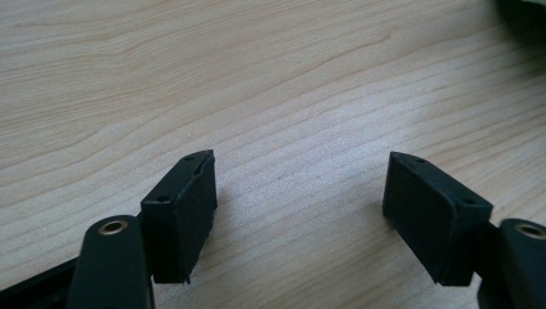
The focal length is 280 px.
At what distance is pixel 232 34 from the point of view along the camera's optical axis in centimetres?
15.5

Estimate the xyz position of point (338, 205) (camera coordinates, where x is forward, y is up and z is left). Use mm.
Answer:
(105, -19, -25)

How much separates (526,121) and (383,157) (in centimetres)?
7.0

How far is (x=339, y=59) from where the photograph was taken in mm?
145

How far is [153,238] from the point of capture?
66mm

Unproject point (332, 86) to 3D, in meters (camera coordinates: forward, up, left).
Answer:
(0.136, 0.033, -0.030)

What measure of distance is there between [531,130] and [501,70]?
0.123ft

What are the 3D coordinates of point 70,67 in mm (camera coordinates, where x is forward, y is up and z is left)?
(141, 44, 103)

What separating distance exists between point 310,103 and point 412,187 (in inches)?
2.72

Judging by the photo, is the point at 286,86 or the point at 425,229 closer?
the point at 425,229

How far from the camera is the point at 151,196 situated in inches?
2.61

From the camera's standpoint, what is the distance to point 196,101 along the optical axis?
13.1cm

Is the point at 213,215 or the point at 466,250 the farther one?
the point at 213,215

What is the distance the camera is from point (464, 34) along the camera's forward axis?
0.508ft

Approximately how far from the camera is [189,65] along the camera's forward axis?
14.3cm

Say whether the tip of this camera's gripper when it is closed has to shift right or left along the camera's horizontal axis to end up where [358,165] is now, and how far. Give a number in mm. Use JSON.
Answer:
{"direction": "right", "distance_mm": 25}

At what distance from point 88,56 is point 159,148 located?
7.5 cm

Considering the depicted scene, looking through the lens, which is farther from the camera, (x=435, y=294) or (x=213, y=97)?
(x=213, y=97)

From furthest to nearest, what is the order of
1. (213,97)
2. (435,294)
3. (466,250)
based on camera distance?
(213,97) > (435,294) > (466,250)

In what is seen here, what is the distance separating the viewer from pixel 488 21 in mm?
160

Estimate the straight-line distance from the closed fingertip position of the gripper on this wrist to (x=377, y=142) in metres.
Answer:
0.037

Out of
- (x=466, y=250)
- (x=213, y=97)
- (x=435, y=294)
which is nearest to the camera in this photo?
(x=466, y=250)

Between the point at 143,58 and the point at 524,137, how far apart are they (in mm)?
183

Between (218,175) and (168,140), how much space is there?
28 mm

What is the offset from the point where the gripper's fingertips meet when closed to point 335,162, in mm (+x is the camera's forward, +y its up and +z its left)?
(2, 3, -15)

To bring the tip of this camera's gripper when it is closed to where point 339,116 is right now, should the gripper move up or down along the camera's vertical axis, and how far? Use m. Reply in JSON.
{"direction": "up", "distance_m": 0.024}

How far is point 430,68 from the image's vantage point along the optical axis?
0.141m
